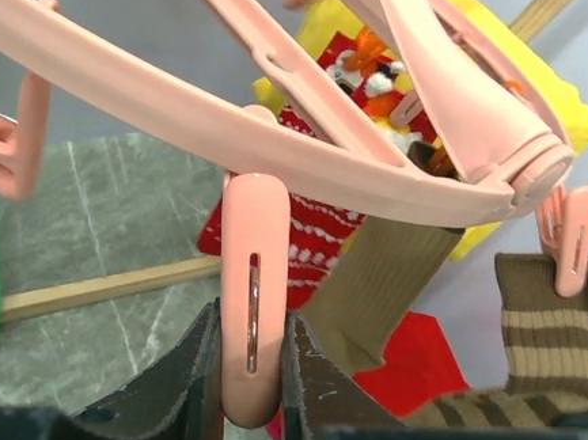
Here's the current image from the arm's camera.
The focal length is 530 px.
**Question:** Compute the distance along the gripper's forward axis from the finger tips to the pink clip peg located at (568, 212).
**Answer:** Roughly 3.7 inches

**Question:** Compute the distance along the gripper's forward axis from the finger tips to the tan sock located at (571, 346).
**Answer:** Roughly 1.9 inches

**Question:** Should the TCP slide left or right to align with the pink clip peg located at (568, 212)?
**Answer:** Right

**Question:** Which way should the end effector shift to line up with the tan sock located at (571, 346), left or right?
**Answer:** Right

